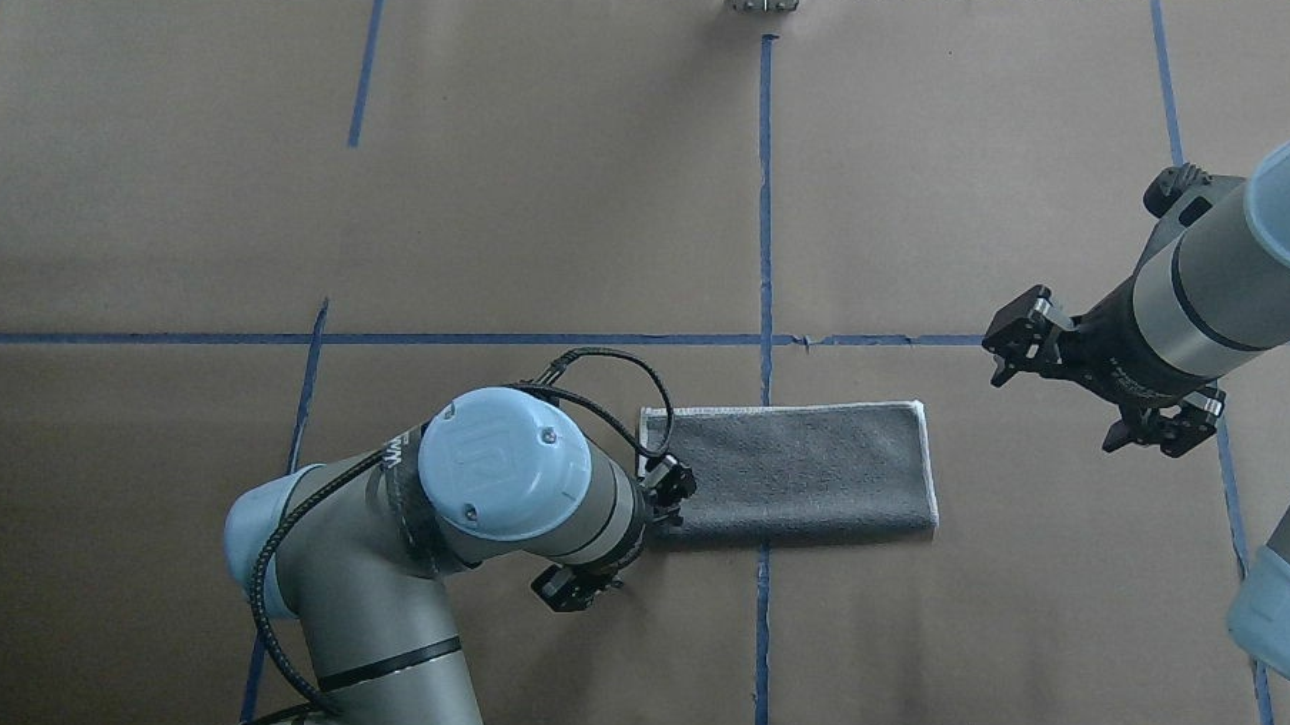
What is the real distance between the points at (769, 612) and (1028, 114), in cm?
55.7
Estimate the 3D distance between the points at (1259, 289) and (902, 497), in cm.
41.0
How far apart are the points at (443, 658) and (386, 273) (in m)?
0.512
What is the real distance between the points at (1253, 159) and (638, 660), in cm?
75.1
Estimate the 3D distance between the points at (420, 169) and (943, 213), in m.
0.502
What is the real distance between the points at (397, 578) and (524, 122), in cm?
60.6
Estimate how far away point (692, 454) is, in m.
0.846
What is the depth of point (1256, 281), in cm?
44.8
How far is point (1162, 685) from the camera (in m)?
0.792
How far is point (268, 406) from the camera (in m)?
0.868
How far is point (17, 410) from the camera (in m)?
0.861
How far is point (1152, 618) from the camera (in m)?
0.815
